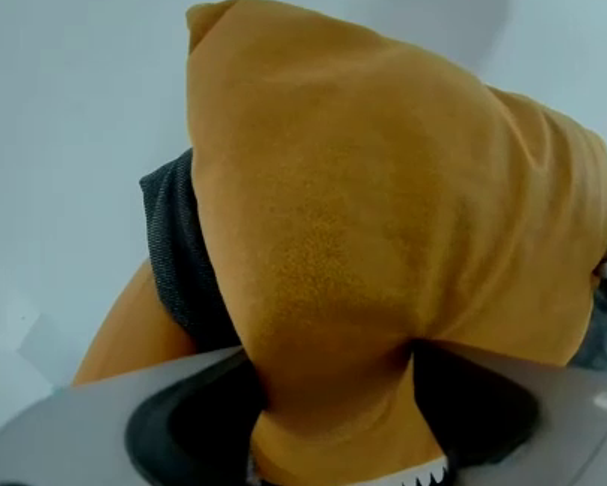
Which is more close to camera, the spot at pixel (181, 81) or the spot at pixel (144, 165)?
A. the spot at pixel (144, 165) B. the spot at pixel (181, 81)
B
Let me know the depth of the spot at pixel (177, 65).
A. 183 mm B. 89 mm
A
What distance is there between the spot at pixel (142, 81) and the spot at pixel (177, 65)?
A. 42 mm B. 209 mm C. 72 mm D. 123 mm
A
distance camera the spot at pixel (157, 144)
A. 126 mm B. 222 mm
B
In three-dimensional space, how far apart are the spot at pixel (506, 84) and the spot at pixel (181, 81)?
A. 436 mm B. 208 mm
A
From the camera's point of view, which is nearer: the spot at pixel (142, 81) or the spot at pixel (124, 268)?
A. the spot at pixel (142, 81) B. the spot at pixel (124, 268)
A
